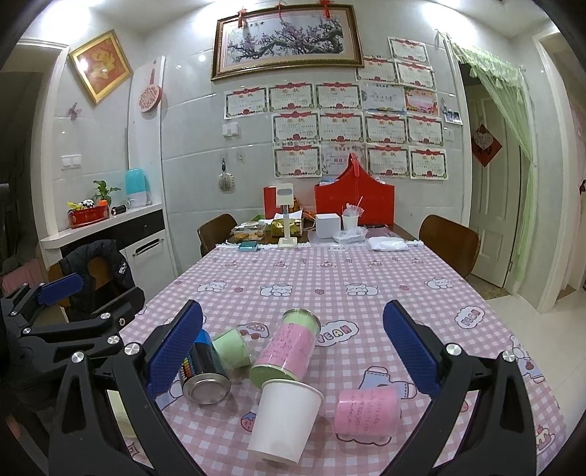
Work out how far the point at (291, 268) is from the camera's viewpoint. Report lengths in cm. about 66.9 cm
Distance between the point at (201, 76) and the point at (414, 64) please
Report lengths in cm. about 141.0 cm
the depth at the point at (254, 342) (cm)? about 36.3 cm
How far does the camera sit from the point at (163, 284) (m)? about 1.402 m
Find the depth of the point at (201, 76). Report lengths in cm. about 114.9 cm
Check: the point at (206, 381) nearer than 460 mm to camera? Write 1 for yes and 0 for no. 1
